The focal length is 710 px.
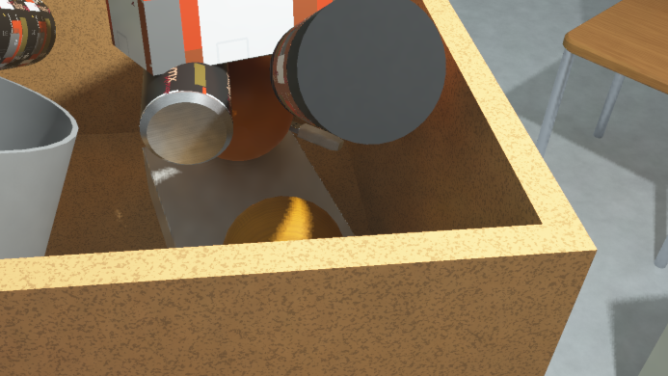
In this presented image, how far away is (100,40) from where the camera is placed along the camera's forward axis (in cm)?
57.6

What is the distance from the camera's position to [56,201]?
38.0cm

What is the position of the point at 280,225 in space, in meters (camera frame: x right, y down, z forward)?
(-0.030, 0.021, 0.395)

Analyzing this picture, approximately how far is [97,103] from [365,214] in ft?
0.84

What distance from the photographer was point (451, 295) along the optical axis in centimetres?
24.2

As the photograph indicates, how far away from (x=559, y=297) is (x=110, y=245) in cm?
37.2

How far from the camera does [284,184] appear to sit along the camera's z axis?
1.706ft

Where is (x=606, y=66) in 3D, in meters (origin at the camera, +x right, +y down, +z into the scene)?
(0.611, -0.273, 1.608)

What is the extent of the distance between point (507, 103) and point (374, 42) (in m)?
0.07

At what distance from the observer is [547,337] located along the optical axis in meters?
0.27

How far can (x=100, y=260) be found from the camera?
0.727 feet

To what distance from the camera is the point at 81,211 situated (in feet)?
1.82

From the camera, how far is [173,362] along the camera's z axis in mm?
244

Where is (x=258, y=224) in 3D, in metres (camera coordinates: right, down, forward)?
(-0.043, 0.020, 0.398)

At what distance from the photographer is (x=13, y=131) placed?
446 mm
